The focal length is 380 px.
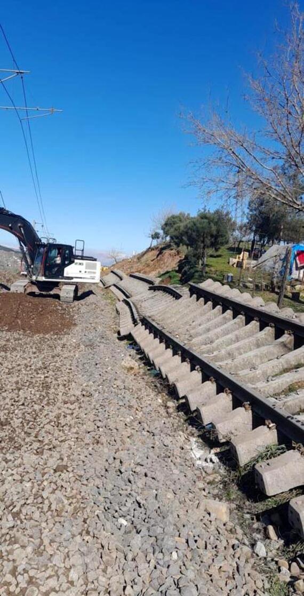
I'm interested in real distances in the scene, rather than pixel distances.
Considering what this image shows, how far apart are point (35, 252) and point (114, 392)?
14033 mm

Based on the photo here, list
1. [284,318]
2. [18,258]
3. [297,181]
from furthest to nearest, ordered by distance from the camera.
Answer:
[18,258]
[297,181]
[284,318]

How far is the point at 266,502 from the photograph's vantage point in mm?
3617

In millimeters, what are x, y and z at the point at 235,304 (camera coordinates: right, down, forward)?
(1857, 142, 8516)

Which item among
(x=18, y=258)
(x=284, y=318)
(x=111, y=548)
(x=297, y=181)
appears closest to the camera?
(x=111, y=548)

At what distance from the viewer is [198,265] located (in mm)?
26516

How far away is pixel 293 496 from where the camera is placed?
3.50 meters

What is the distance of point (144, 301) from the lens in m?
16.3

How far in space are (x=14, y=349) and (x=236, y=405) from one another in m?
6.03

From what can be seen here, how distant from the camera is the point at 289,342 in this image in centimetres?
638

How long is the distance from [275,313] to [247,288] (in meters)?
8.71

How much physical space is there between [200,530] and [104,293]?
23.3 m

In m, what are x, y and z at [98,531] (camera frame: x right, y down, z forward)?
(-0.45, 1.99, 3.27)

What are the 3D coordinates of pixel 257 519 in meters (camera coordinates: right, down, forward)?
(0.96, 2.01, 3.47)

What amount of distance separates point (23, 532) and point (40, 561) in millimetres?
354

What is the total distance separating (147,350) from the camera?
29.0ft

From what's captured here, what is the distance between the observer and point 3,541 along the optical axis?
315cm

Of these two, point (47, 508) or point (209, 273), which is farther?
point (209, 273)

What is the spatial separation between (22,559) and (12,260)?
5465cm

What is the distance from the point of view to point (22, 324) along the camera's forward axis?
1204cm

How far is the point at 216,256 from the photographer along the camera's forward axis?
3609cm

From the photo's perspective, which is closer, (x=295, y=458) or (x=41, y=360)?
(x=295, y=458)

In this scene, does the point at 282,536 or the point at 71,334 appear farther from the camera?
the point at 71,334
